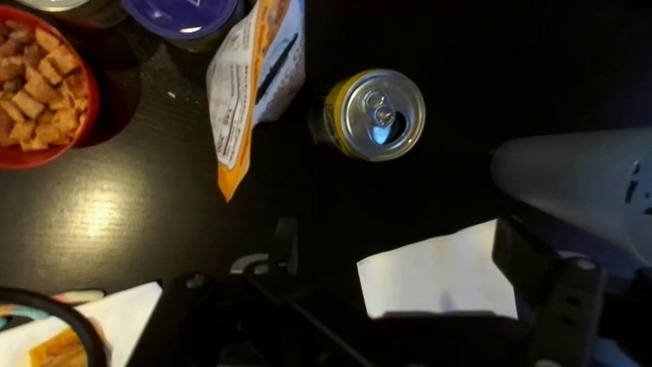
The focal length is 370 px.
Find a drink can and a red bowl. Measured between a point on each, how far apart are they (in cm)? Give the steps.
Drink can: pixel (370, 121), depth: about 22.5 cm
Red bowl: pixel (17, 159), depth: about 30.0 cm
Offset across the image: about 27.5 cm
Depth offset = 30.0 - 22.5 = 7.5 cm
Total distance = sqrt(offset across the image^2 + depth offset^2) = sqrt(27.5^2 + 7.5^2) = 28.5 cm
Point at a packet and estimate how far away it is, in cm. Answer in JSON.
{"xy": [256, 68], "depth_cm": 18.5}
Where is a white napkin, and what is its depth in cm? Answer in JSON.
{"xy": [438, 276], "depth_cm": 40.7}
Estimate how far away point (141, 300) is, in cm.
36.5
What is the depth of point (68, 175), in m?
0.339
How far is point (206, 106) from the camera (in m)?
0.348
